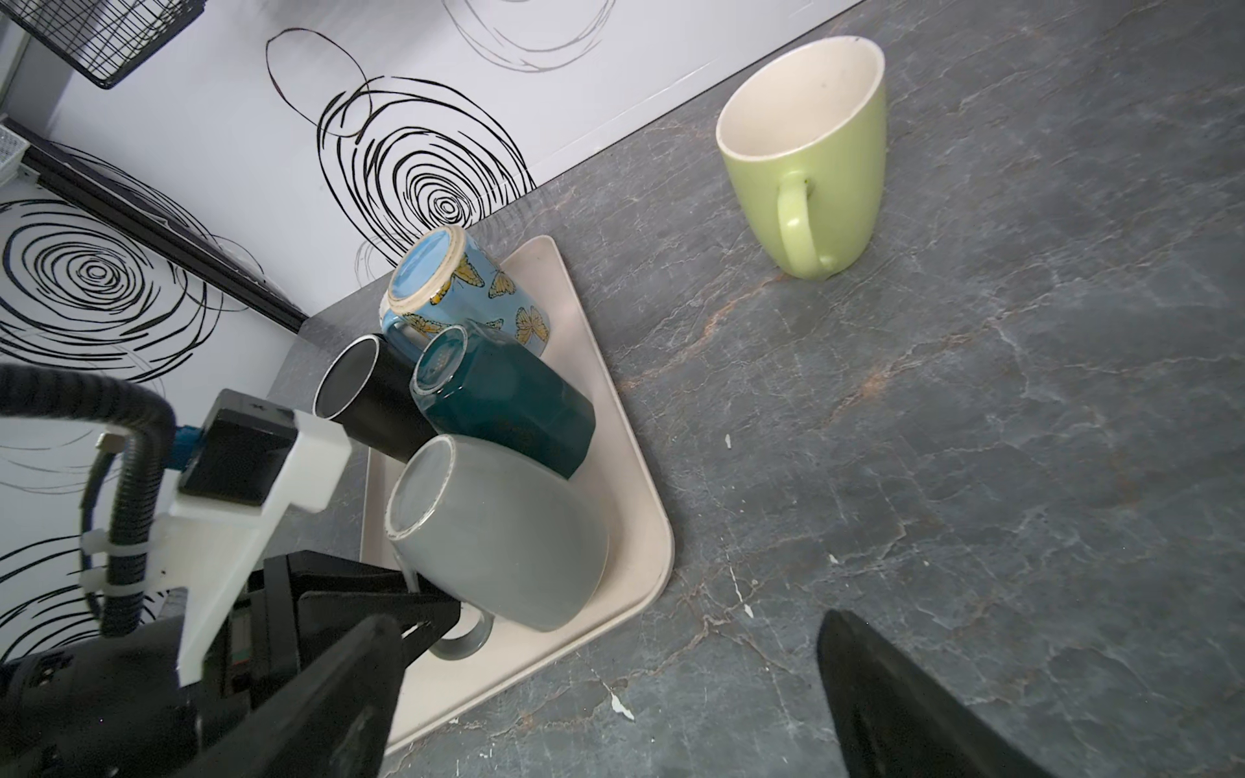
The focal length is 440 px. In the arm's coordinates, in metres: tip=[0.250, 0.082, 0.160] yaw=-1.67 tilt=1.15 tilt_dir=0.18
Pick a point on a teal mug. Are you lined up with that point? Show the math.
Teal mug: pixel (513, 397)
Going straight down, the gripper lands at: (775, 672)
Error right in the picture ≈ -0.106 m
Error up in the picture ≈ 0.132 m
Picture right, in the arm's axes = (cos(yaw), sin(yaw)) = (cos(-1.67), sin(-1.67)) = (-0.099, -0.995)
Picture up, in the arm's axes = (-sin(yaw), cos(yaw)) = (0.995, -0.099)
Move = error right × picture right + error up × picture up = -0.106 × (-0.099, -0.995) + 0.132 × (0.995, -0.099) = (0.142, 0.092) m
New position = tip + move = (0.250, 0.082) + (0.142, 0.092) = (0.392, 0.174) m
Distance to move = √(0.142² + 0.092²) = 0.169 m
Lined up (within 0.02 m)? 0.169 ≥ 0.02, so no
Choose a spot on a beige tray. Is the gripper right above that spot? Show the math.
Beige tray: pixel (579, 316)
Going straight down, the gripper lands at: (775, 672)
Error right in the picture ≈ -0.116 m
Error up in the picture ≈ 0.262 m
Picture right, in the arm's axes = (cos(yaw), sin(yaw)) = (cos(-1.67), sin(-1.67)) = (-0.099, -0.995)
Picture up, in the arm's axes = (-sin(yaw), cos(yaw)) = (0.995, -0.099)
Move = error right × picture right + error up × picture up = -0.116 × (-0.099, -0.995) + 0.262 × (0.995, -0.099) = (0.272, 0.089) m
New position = tip + move = (0.250, 0.082) + (0.272, 0.089) = (0.522, 0.171) m
Distance to move = √(0.272² + 0.089²) = 0.286 m
Lined up (within 0.02 m)? 0.286 ≥ 0.02, so no
